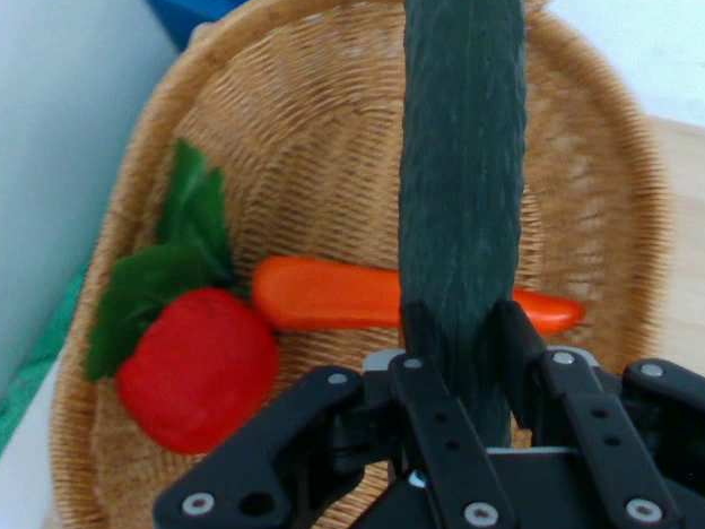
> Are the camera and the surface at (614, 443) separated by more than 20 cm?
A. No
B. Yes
A
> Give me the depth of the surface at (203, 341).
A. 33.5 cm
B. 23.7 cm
A
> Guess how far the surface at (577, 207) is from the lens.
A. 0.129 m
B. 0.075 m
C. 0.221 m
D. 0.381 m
D
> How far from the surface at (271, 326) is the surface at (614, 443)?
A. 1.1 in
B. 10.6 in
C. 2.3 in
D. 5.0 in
B
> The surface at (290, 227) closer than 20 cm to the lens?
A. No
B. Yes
A
